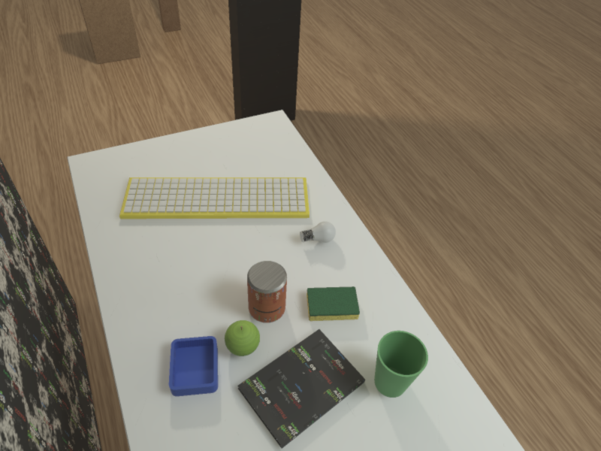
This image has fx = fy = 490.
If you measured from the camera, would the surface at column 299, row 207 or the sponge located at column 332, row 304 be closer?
The sponge located at column 332, row 304.
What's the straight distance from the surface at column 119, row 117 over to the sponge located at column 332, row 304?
182.3 centimeters.
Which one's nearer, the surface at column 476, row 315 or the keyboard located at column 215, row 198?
The keyboard located at column 215, row 198.
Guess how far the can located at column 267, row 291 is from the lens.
88.3 centimeters.
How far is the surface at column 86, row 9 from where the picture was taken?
247.3 centimeters.
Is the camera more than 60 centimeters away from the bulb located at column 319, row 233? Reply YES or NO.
YES.
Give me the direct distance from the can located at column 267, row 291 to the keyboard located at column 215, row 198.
36.2 centimeters.
